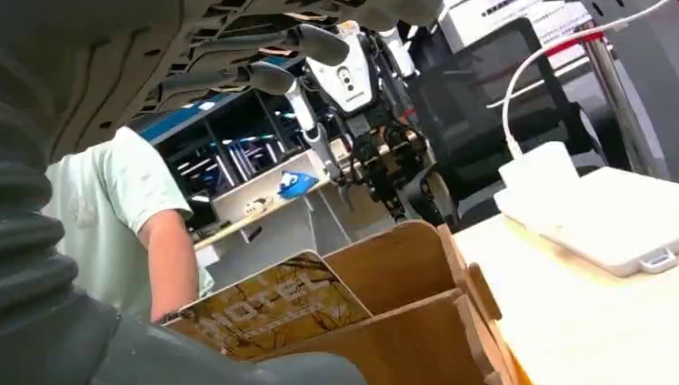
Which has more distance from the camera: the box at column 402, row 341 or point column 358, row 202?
Point column 358, row 202 lies farther out.
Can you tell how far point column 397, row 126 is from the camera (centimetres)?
About 182.5 cm.
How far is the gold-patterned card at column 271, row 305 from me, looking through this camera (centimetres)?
The depth is 12.2 cm.
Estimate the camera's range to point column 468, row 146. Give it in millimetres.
It's about 1252 mm away.
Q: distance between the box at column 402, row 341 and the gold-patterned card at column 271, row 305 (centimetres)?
About 4.3 cm.
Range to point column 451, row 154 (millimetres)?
I'd estimate 1268 mm.
